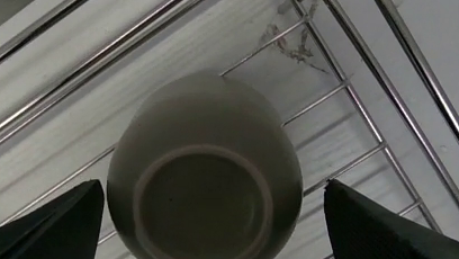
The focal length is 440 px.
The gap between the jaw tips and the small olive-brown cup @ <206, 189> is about 1.0 inches.
